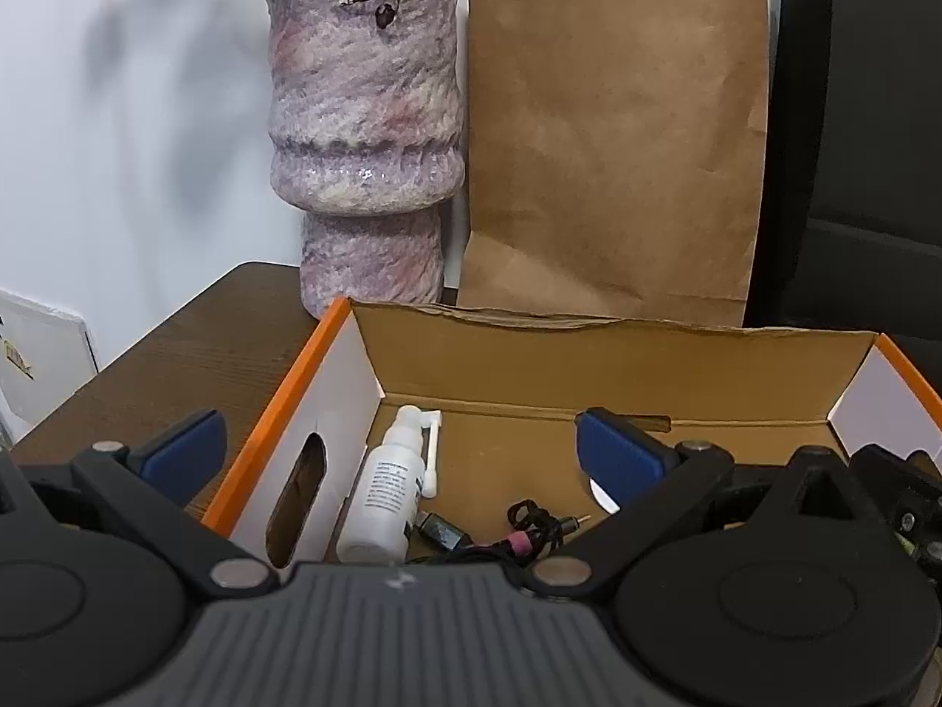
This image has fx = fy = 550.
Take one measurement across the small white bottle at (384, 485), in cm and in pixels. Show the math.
True span: about 2.7 cm
Edges: (358, 479), (419, 494)
Span in pixels = sqrt((419 - 358)^2 + (494 - 479)^2) = 63 px
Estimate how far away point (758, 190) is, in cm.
30.1
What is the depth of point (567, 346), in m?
0.28
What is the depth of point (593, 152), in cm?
33.1
